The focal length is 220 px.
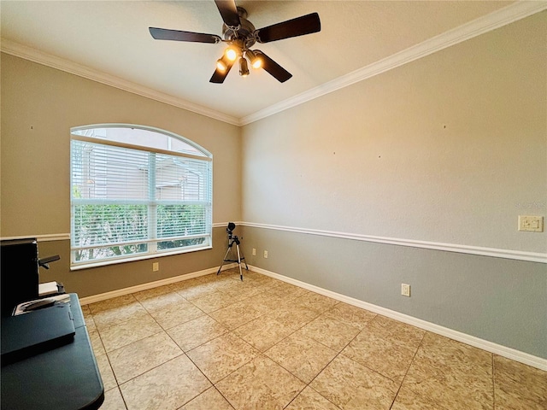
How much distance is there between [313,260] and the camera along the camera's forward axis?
10.2 feet

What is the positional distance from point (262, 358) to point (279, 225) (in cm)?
200

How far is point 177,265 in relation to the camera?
340cm

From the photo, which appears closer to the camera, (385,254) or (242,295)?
(385,254)

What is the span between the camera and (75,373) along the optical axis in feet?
2.17

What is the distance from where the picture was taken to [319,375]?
63.9 inches

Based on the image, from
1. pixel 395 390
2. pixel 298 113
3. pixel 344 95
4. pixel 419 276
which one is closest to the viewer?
pixel 395 390

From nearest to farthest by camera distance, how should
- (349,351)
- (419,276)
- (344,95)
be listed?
1. (349,351)
2. (419,276)
3. (344,95)

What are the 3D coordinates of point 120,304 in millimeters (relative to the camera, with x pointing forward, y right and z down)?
(2648, -1837, 1199)

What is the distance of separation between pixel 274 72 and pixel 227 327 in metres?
2.54

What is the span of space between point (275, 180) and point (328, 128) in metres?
1.16

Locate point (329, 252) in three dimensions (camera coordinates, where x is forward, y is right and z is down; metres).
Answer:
(2.93, 0.75, 0.63)

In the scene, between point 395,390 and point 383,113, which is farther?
point 383,113

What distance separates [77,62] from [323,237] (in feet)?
11.7

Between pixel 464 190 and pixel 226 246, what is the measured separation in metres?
3.41

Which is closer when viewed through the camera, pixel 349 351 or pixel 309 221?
pixel 349 351

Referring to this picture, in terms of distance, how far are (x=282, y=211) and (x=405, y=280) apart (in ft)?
6.13

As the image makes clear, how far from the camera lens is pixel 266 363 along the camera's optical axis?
5.68 ft

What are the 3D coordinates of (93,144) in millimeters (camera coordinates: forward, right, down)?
(2709, -2216, -742)

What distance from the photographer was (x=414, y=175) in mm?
2262

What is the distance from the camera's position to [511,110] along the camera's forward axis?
1.78 metres

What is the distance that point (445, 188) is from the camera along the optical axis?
2082mm

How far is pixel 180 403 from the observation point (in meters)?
1.39
